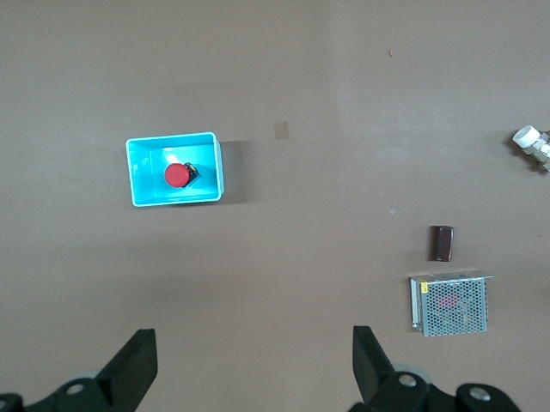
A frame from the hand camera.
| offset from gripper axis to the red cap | left by 148 mm; up by 87 mm |
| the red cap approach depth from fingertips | 362 mm |
